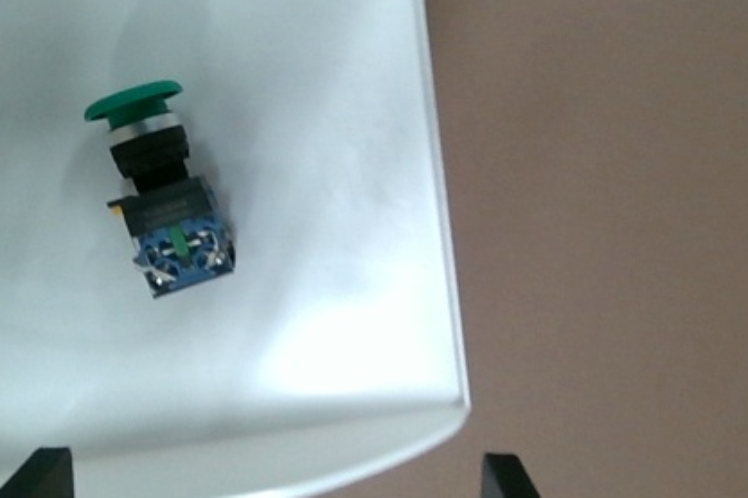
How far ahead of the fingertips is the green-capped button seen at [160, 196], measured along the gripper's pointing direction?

Roughly 10.5cm.

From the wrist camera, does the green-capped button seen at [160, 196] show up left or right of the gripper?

From what I can see, left.

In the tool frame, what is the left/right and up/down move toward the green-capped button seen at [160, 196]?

The gripper should go 5.2cm to the left and 5.5cm up.

